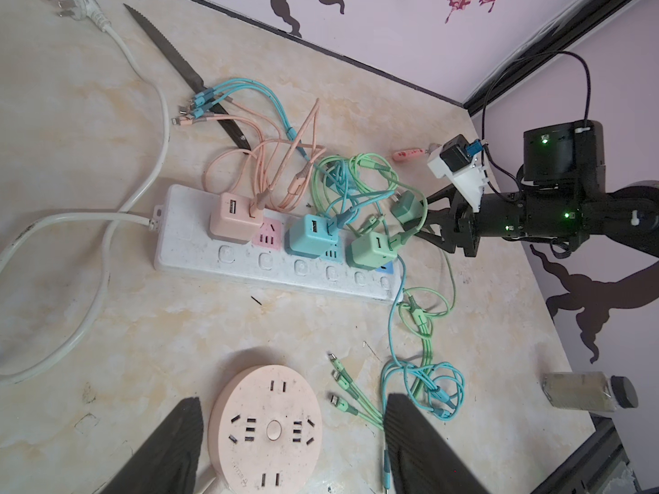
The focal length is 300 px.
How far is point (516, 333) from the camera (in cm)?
56.3
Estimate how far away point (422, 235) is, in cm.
47.7
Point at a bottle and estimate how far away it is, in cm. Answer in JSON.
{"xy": [587, 391], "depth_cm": 49.6}
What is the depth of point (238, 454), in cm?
24.5
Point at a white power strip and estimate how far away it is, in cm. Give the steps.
Pixel: (257, 262)
Opposite edges: (271, 285), (282, 214)
Size in pixels = √((282 - 271)² + (285 - 214)²) = 72 px
Physical size ≈ 7.8 cm
Distance from the camera = focal length × physical size / size in pixels = 300 × 7.8 / 72 = 32.5 cm
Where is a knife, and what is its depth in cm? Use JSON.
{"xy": [155, 34], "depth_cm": 37.1}
